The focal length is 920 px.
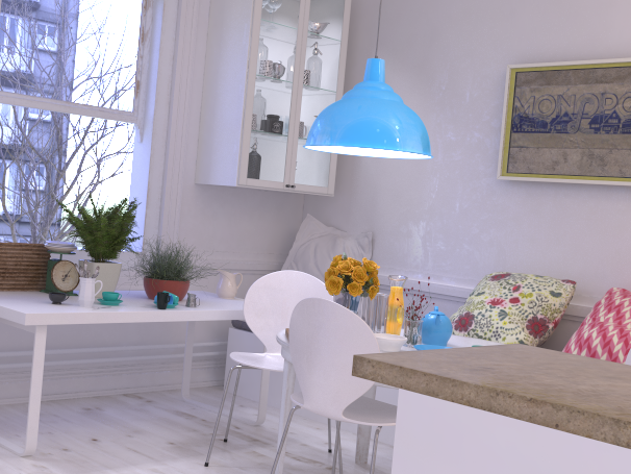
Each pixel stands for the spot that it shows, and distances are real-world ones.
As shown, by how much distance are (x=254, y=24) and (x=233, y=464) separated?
2.52 m

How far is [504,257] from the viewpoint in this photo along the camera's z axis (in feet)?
16.8

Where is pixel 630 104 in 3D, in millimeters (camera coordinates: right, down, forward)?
(1543, -650, 4596)

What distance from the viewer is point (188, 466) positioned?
396 cm

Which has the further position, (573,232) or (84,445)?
(573,232)

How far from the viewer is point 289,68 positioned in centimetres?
550

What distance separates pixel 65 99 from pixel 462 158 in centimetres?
227

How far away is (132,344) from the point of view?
17.5ft

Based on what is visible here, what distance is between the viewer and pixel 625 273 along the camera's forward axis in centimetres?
465

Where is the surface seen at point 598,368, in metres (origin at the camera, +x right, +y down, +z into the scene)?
(0.65, 0.30, 2.16)

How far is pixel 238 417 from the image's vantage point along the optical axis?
193 inches

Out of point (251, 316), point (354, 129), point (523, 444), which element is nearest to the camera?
point (523, 444)

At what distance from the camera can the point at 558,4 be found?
16.3 ft

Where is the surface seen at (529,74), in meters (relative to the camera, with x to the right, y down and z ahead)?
(1.14, -0.87, 4.99)

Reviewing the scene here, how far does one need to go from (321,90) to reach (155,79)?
40.6 inches

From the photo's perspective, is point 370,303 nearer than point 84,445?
Yes

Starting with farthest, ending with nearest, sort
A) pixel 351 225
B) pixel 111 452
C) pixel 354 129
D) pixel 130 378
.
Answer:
pixel 351 225 → pixel 130 378 → pixel 111 452 → pixel 354 129

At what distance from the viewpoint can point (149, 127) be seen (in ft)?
17.6

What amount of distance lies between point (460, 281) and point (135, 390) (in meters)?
1.96

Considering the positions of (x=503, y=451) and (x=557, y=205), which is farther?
(x=557, y=205)

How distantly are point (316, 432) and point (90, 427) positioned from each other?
1148mm

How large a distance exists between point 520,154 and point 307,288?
1455 mm

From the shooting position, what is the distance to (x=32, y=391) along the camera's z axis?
3814 mm
